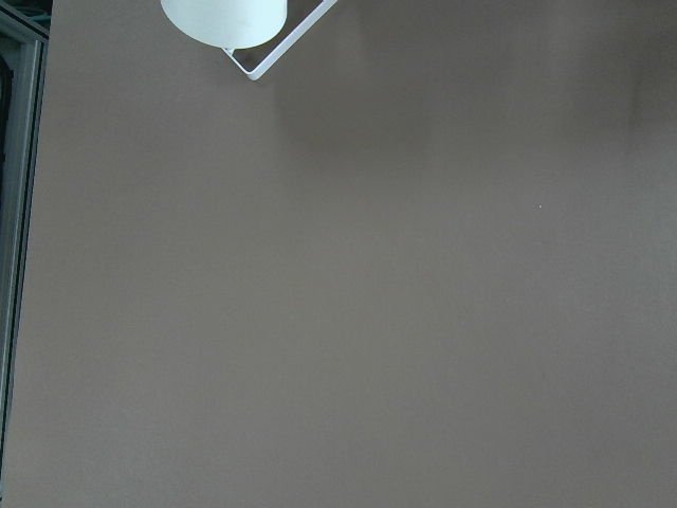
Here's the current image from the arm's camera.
Input: Please report the distance between the lens and point (561,95).
Output: 361 mm or so.
Input: Work out how far point (530,375) is from the camera's viewpoint.
Output: Approximately 365 mm.
Input: depth from camera for point (321,478)
Output: Maybe 381 mm.
Input: What's the depth of point (475,307) in this frame?
Output: Approximately 368 mm.
Input: What's the depth to point (550,31)?
Output: Roughly 361 mm.
